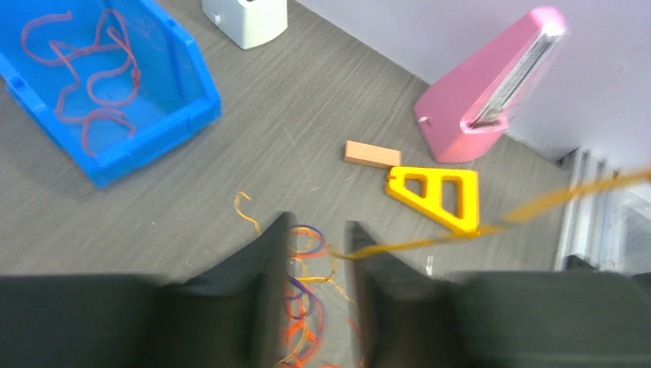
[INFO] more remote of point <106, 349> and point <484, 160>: Point <484, 160>.
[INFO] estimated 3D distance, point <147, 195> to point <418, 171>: 13 inches.
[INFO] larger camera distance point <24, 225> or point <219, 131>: Point <219, 131>.
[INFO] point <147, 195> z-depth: 14 inches.
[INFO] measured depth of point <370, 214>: 16 inches.
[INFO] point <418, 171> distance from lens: 17 inches.
